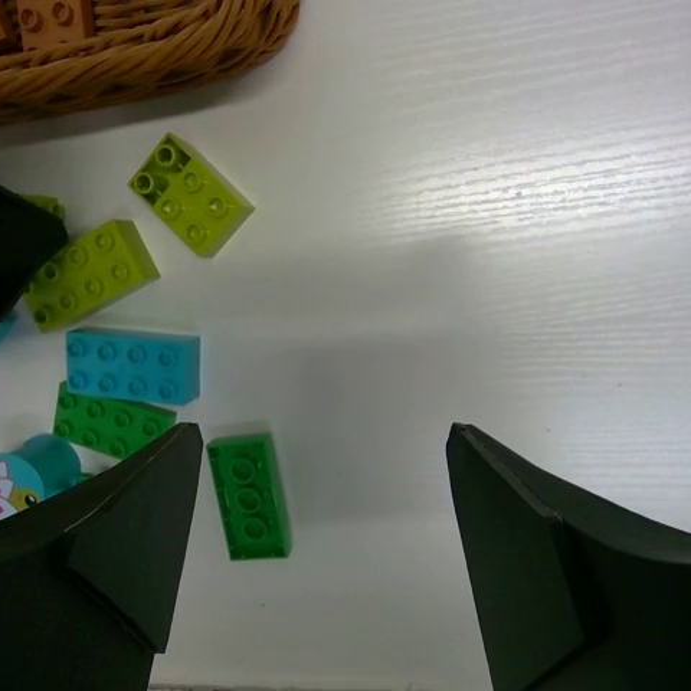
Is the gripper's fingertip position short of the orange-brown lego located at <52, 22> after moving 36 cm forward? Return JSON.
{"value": false}
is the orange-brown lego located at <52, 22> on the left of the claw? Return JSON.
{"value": true}
